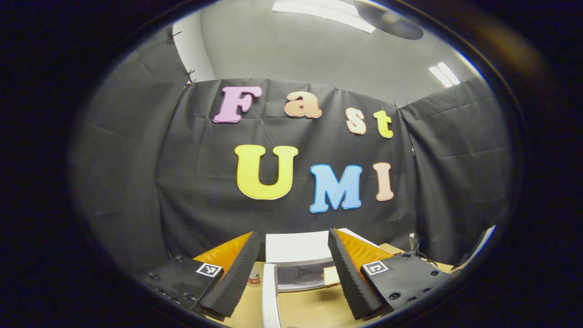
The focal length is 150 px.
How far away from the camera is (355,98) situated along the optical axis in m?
1.026

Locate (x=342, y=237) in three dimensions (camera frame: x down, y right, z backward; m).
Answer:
(0.080, 0.051, -0.125)

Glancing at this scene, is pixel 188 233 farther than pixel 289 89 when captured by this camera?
No

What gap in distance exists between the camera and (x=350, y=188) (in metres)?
0.852

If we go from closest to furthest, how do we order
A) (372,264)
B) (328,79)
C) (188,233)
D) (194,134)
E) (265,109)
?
(372,264) < (188,233) < (194,134) < (265,109) < (328,79)

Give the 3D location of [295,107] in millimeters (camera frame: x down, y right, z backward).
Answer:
(-449, 23, -888)

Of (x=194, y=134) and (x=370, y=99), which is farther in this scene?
(x=370, y=99)

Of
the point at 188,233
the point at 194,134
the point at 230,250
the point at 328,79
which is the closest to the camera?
the point at 230,250

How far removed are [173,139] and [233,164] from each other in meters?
0.460

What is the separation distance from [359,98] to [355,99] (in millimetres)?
65

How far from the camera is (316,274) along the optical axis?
19.66 inches

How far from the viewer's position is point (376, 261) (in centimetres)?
6.7

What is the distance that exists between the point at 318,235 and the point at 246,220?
0.374 m

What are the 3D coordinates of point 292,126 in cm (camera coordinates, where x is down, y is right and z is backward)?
(-28.4, 0.1, -86.1)

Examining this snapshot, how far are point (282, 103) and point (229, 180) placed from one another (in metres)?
0.638

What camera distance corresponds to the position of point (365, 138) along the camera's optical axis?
3.125ft

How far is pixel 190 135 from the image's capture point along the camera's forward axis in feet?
2.320

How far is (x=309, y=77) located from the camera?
73.14 inches

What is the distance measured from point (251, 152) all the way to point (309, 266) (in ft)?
2.484

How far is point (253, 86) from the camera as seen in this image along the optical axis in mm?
860

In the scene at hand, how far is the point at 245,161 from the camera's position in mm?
759

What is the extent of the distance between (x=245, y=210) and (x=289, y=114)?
0.695 metres

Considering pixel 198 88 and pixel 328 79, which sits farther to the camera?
pixel 328 79
